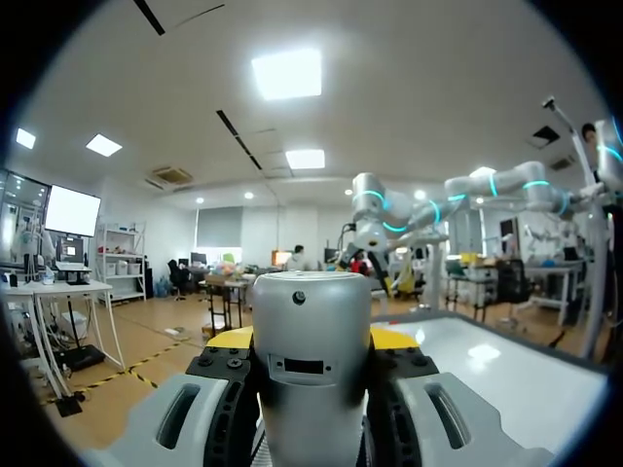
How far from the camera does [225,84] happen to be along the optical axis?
1453mm

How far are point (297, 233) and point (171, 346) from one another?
400.1 centimetres

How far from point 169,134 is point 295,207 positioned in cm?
362.1

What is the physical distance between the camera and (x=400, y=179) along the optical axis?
398.0 cm

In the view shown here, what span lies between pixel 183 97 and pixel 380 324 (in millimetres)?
2581

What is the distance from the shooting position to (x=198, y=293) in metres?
4.824

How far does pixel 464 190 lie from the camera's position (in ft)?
2.110

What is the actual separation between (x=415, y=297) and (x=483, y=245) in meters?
2.896

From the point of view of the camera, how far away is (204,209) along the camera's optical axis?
5.172m

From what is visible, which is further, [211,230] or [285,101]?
[211,230]

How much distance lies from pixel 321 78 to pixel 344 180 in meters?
2.572

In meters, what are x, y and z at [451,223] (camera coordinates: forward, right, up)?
(5.263, 4.074, 0.522)

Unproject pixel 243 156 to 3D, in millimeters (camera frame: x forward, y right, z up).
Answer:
(3007, -1173, 1371)

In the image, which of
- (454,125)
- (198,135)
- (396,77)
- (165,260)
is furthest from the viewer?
(165,260)

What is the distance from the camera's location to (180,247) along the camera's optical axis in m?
4.902

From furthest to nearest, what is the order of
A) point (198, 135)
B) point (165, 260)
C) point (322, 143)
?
point (165, 260) > point (322, 143) > point (198, 135)

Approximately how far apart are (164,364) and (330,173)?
395.0 centimetres

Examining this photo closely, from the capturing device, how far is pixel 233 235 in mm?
5147

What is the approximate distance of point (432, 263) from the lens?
2074mm

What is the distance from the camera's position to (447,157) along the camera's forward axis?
283.2cm

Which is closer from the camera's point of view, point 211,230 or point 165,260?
point 165,260

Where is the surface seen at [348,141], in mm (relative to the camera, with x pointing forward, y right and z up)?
(2737, 477, 1443)

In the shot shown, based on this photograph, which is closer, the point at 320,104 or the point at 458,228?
the point at 320,104
